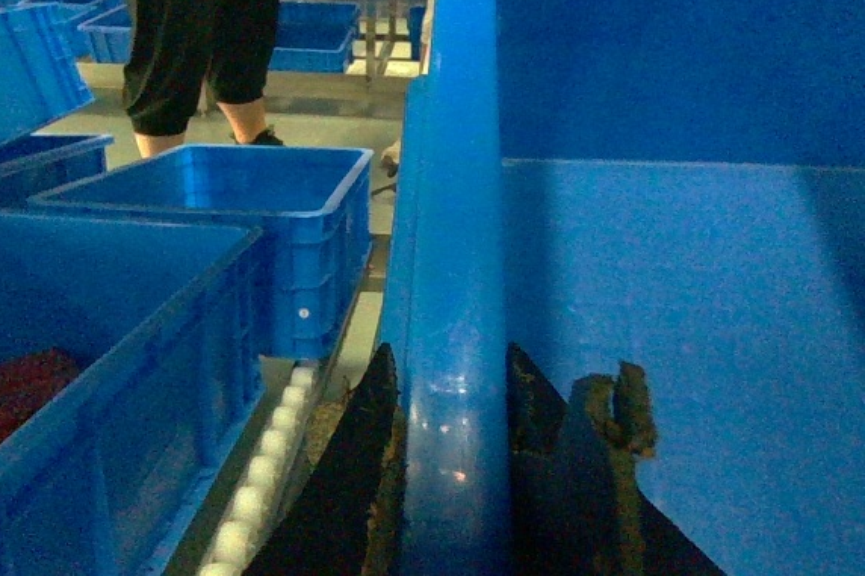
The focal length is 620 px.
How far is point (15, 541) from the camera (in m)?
0.252
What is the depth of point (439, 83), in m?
0.129
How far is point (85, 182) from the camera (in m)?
0.774
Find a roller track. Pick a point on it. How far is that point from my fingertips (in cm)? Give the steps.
Where the fingertips would meet: pixel (449, 366), depth ≈ 10.0 cm
Roller track: pixel (268, 455), depth ≈ 52.3 cm
Forward = object depth − fingertip depth = 52.3 − 10.0 = 42.3 cm
Right of the fingertips ≈ -11.8 cm
Down from the fingertips ≈ 17.3 cm
Total distance = √(forward² + right² + down²) = √(42.3² + (-11.8)² + 17.3²) = 47.2 cm
